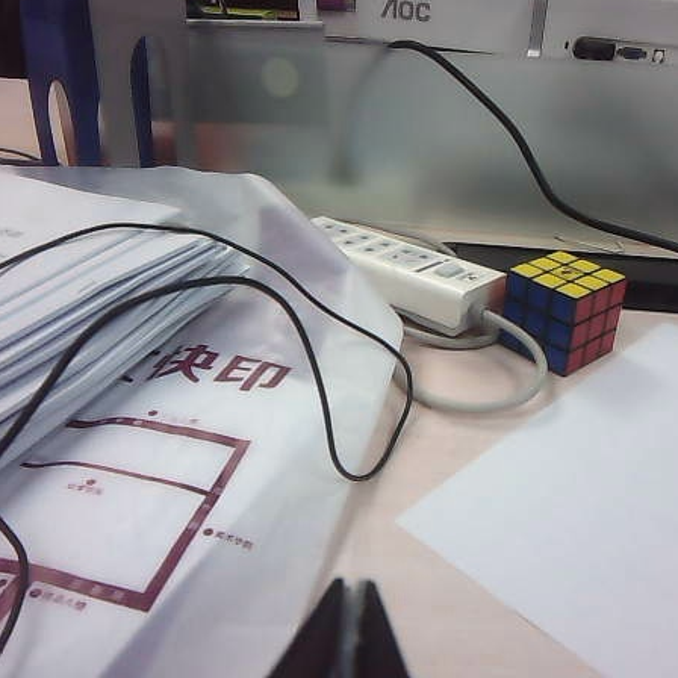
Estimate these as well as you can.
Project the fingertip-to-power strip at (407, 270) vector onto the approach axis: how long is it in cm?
37.7 centimeters.

